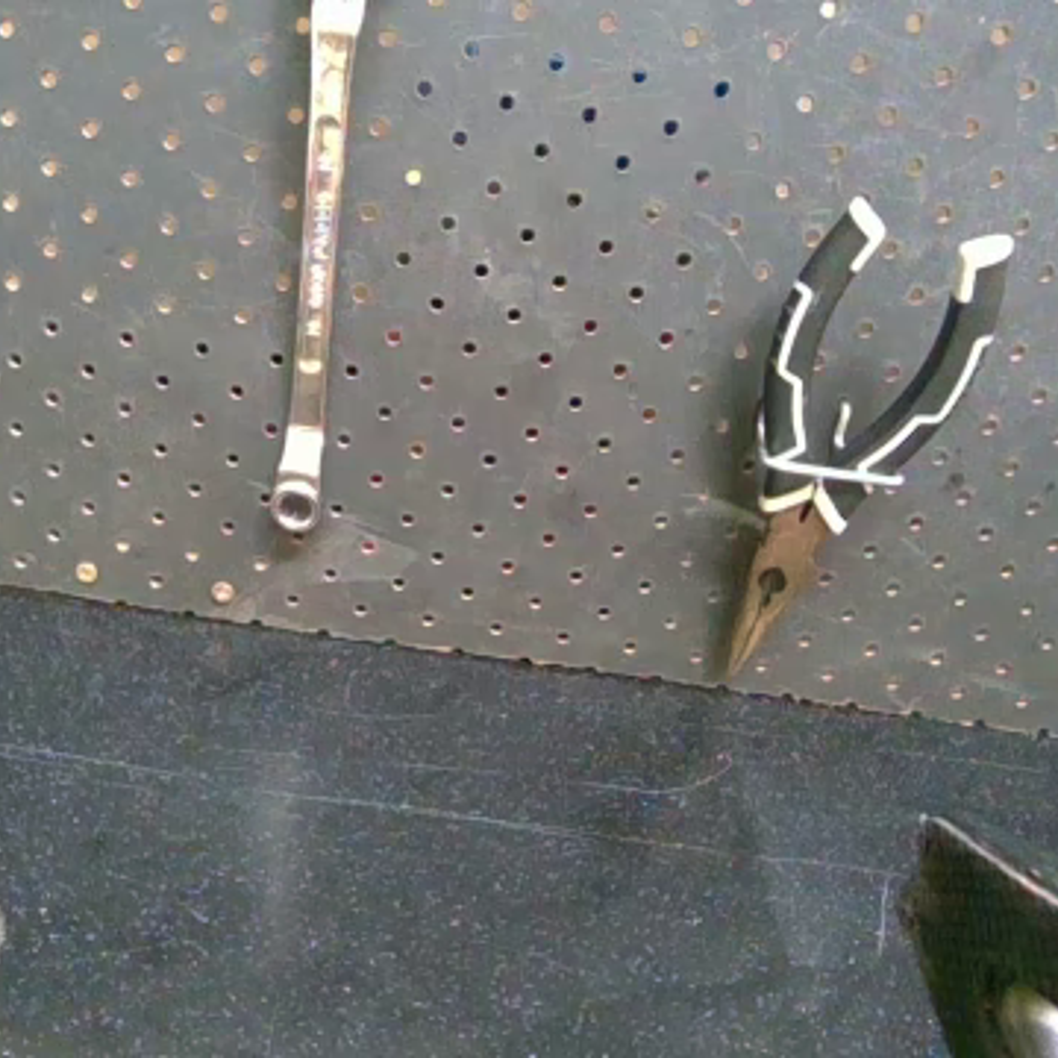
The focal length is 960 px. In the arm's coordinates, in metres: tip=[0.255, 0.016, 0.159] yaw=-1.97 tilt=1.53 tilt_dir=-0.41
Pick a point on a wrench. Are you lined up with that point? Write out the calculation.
Wrench: pixel (307, 280)
Spot straight below the gripper: below the image
Error right in the image ~ -0.055 m
Error up in the image ~ 0.241 m
Image right, in the arm's axes = (cos(yaw), sin(yaw)) = (cos(-1.97), sin(-1.97)) = (-0.389, -0.921)
Image up, in the arm's axes = (-sin(yaw), cos(yaw)) = (0.921, -0.389)
Move = error right * image right + error up * image up = -0.055 * (-0.389, -0.921) + 0.241 * (0.921, -0.389) = (0.243, -0.043) m
Goal = tip + move = (0.255, 0.016) + (0.243, -0.043) = (0.498, -0.027) m
Distance to move = sqrt(0.243**2 + (-0.043)**2) = 0.247 m
Lined up (within 0.02 m)? 0.247 >= 0.02, so no
